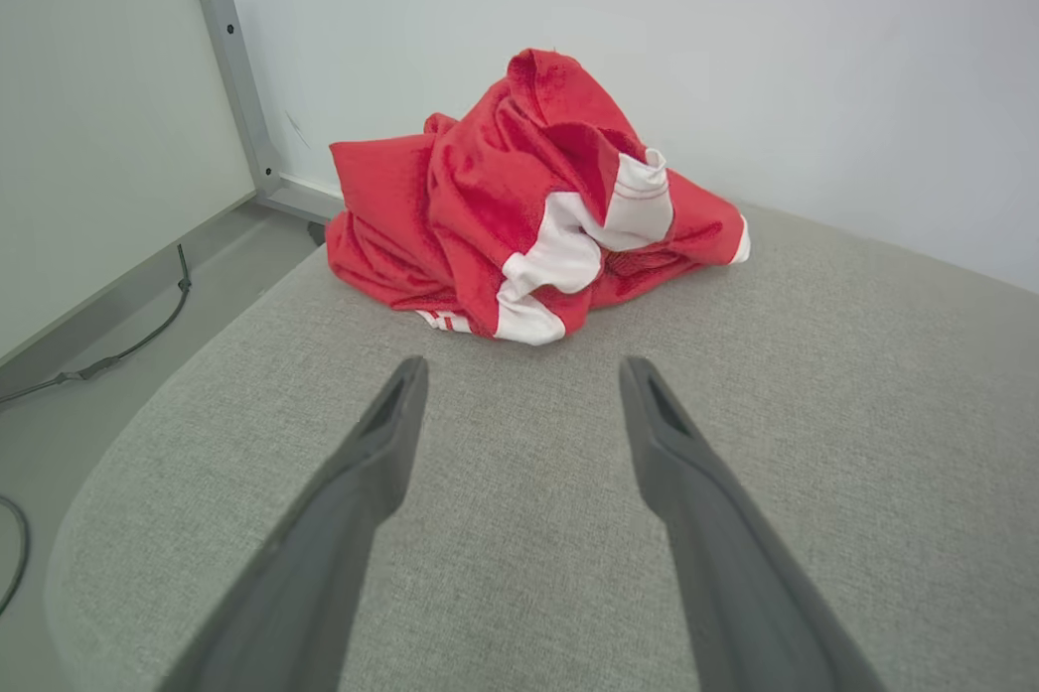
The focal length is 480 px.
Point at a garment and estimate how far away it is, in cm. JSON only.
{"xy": [527, 197], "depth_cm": 23.3}
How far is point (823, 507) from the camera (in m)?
0.22
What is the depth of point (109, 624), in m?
0.18
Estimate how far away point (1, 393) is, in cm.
64.3
